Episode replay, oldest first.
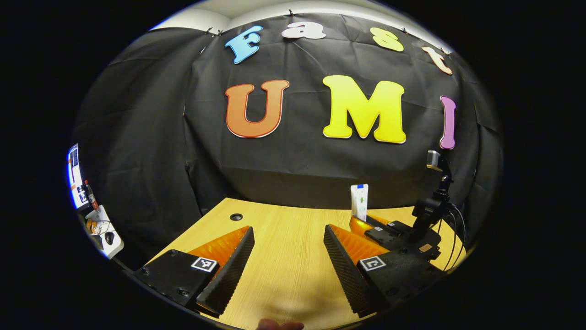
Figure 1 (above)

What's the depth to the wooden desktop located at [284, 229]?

About 0.502 metres.

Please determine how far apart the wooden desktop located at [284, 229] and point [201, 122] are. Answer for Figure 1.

About 0.668 metres.

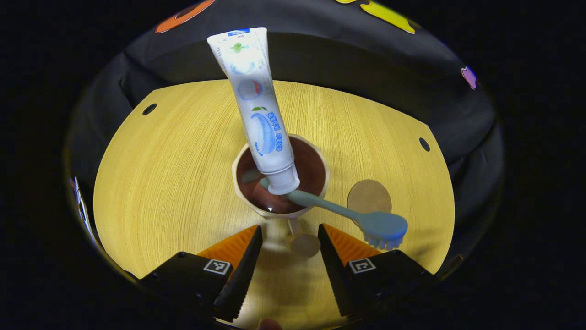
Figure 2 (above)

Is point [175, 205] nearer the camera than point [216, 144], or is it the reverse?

Point [175, 205].

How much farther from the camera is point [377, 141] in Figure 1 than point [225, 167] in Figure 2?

0.284 metres.

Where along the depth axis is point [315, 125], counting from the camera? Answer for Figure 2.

About 0.289 metres.

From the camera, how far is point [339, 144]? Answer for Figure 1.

About 0.556 metres.

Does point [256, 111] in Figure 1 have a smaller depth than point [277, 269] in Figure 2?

Nope.

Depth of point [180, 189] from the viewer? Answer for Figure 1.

About 0.607 metres.

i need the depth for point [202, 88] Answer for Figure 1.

About 0.536 metres.

